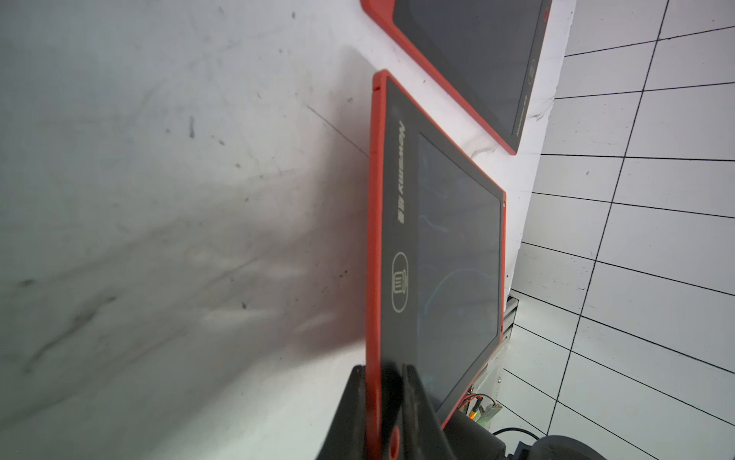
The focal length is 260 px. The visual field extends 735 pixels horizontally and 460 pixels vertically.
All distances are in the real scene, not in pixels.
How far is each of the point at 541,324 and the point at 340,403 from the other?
465 millimetres

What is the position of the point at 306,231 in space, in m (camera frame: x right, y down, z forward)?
(-0.028, 0.001, 0.101)

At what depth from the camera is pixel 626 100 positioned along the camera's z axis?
0.361 meters

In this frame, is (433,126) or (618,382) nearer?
(433,126)

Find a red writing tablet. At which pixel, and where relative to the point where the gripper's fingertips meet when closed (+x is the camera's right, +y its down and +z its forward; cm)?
(458,239), offset (4.5, -4.6, 5.2)

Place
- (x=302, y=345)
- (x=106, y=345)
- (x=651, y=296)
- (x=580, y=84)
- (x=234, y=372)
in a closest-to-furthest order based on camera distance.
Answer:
1. (x=106, y=345)
2. (x=234, y=372)
3. (x=302, y=345)
4. (x=651, y=296)
5. (x=580, y=84)

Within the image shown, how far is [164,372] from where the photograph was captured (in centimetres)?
7.6

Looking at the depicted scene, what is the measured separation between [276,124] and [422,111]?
0.199 ft

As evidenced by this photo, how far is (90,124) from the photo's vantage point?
5.6 cm

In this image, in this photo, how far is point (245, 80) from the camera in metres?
0.075

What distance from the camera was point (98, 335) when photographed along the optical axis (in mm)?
63

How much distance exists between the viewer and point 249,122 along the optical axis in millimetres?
78

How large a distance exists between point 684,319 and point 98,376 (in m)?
0.530

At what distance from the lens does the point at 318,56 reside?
0.090 meters

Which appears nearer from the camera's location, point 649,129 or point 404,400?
point 404,400

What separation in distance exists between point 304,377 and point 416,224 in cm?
8.3

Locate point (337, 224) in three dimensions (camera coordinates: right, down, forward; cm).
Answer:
(-1.8, -0.2, 11.3)

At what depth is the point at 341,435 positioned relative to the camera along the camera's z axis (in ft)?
0.211
